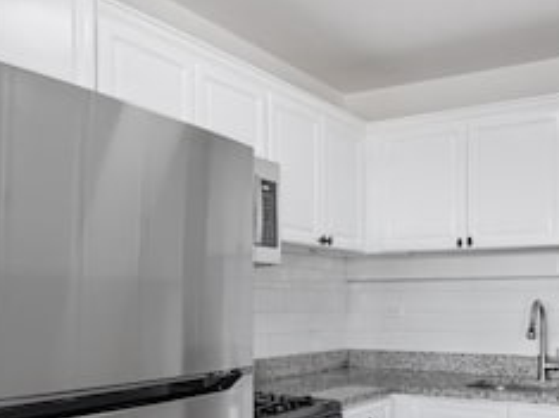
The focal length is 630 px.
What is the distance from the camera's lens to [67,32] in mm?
2049

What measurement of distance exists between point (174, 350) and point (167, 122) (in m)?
0.48

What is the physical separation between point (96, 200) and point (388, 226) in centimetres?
225

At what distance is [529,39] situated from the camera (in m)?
3.01

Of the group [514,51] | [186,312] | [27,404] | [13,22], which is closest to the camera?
[27,404]

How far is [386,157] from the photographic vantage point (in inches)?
134

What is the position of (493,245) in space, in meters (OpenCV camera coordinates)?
(1.06, 0.18, 2.99)

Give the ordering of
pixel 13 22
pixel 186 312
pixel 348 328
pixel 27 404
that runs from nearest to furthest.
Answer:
pixel 27 404 → pixel 186 312 → pixel 13 22 → pixel 348 328

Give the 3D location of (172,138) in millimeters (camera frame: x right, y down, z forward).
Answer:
(-209, -136, 1462)

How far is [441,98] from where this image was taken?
365 centimetres

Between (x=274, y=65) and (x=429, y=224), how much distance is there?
1173 mm

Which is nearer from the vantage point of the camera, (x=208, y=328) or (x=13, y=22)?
(x=208, y=328)

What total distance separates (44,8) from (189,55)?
2.09 feet

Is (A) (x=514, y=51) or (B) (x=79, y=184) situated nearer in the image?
(B) (x=79, y=184)

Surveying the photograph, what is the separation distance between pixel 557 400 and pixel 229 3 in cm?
220

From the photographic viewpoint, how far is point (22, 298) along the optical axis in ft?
3.81

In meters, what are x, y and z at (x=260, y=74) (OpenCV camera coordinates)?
(-0.05, -0.54, 2.85)

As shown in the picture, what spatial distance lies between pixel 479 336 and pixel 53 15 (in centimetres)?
243

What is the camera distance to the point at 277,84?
2935 millimetres

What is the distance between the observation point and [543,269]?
9.98 ft

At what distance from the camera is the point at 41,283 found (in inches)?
46.8

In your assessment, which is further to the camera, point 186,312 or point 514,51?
point 514,51

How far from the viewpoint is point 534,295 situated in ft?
10.2
